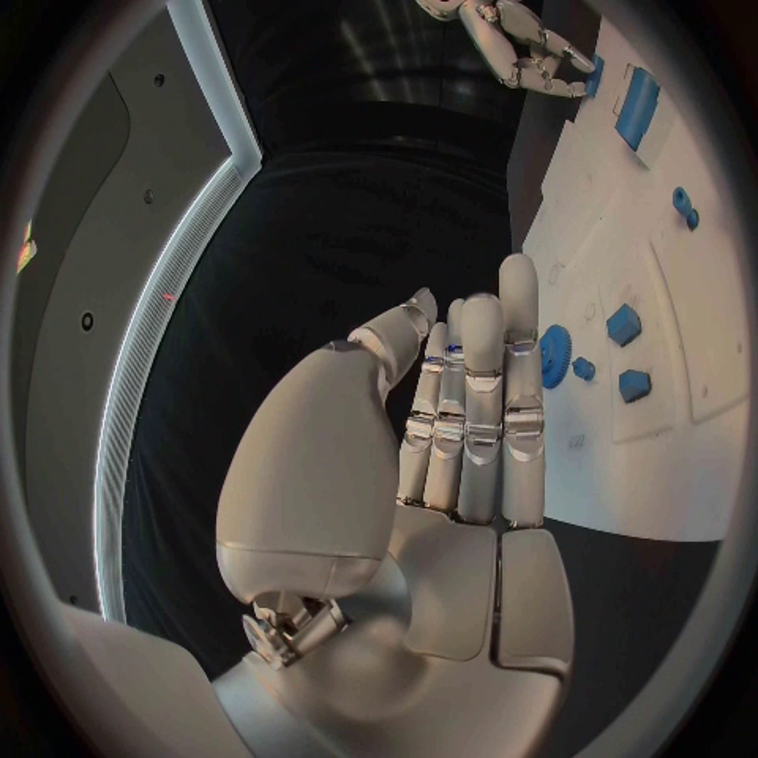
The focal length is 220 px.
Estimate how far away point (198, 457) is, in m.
0.68
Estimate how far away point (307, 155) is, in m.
1.07
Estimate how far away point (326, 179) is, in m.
0.93
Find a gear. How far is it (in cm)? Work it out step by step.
Location: (555, 356)
Edge pixels: (555, 326), (555, 386)
Size in pixels = 386 - 326 = 60 px
Physical size ≈ 5.4 cm
Distance = focal length · physical size / size in pixels = 220 · 5.4 / 60 = 19.8 cm
